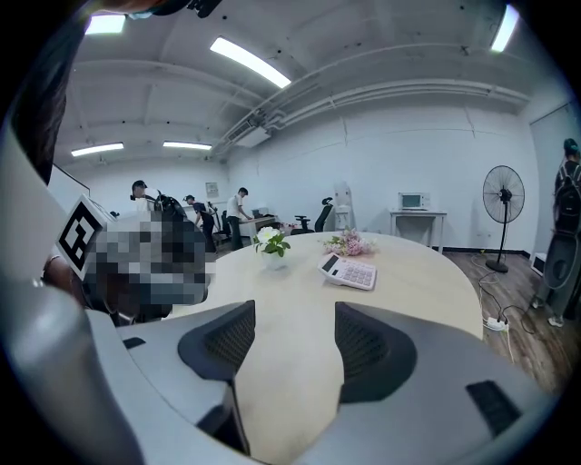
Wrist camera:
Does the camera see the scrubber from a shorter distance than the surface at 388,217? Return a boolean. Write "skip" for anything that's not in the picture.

skip

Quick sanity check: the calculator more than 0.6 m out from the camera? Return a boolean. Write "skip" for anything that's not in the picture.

false

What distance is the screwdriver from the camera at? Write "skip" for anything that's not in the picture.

skip

